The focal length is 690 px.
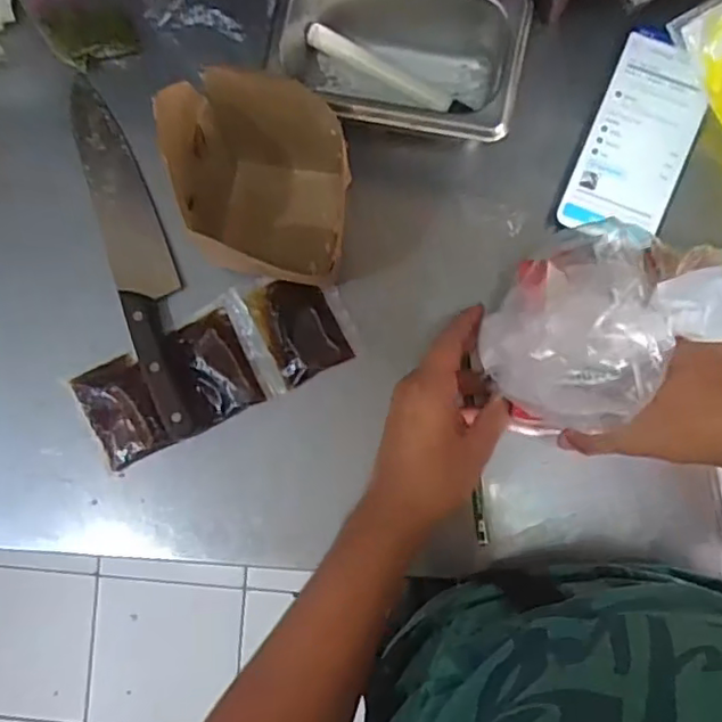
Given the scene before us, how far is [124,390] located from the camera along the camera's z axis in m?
0.523

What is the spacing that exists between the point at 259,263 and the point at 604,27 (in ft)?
1.032

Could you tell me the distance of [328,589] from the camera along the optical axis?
1.230 ft

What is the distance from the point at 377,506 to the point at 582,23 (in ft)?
1.317

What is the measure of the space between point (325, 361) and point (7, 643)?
133.8 cm

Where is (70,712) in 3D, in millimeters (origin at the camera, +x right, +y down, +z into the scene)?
(-612, 740, 1404)

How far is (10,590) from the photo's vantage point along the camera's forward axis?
1443 millimetres

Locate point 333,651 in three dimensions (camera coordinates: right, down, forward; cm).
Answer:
(-1.5, 15.6, 35.7)

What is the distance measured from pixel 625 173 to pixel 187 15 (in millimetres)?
360

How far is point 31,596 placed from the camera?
4.709 feet

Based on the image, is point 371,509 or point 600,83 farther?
point 600,83

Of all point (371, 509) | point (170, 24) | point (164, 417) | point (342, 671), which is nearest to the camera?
point (342, 671)

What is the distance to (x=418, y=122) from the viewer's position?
0.481m

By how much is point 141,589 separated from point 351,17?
1255 millimetres

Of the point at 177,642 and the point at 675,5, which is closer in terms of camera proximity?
the point at 675,5

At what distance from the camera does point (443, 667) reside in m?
0.368

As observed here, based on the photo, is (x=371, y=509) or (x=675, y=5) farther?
(x=675, y=5)

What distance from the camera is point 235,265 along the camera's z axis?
52.8cm

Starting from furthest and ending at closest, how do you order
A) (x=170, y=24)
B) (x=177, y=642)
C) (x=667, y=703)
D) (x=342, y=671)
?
(x=177, y=642) → (x=170, y=24) → (x=342, y=671) → (x=667, y=703)

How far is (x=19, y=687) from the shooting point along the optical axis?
4.795 feet

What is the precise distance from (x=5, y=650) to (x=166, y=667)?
360 mm

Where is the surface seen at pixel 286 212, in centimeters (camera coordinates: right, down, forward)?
(-5.7, -11.2, 53.2)

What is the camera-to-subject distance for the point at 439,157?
1.818 feet
